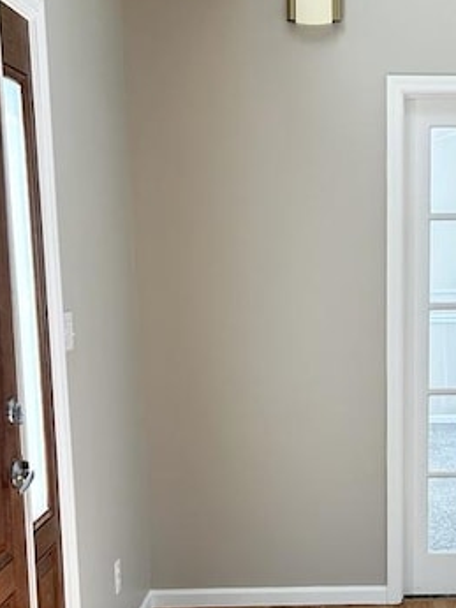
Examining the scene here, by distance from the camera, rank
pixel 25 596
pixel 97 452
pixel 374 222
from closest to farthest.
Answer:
pixel 25 596 < pixel 97 452 < pixel 374 222

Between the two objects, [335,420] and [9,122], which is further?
[335,420]

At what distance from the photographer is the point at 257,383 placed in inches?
176

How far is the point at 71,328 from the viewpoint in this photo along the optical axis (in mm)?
3470

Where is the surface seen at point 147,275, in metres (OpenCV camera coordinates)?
(-0.32, -0.10, 4.51)

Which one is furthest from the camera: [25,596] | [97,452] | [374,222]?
[374,222]

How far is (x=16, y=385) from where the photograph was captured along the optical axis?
2.82 meters

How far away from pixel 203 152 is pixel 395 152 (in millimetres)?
764

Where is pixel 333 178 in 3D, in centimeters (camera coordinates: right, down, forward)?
(43, -49, 441)

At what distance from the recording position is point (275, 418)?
14.7 feet

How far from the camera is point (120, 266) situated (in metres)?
4.24

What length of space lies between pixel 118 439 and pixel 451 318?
1.48 m

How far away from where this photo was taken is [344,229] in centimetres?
442

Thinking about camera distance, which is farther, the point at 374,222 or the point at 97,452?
the point at 374,222

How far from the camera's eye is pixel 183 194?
4.47 metres

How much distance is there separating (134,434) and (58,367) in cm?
116

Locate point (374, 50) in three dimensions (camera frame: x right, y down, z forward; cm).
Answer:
(58, -98, 438)

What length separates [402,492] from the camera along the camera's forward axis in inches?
176

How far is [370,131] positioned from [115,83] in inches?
39.3

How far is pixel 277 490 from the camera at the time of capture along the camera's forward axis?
177 inches

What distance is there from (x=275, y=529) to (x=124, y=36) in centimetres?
206

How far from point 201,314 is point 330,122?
0.92m

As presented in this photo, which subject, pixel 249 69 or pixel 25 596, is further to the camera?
pixel 249 69
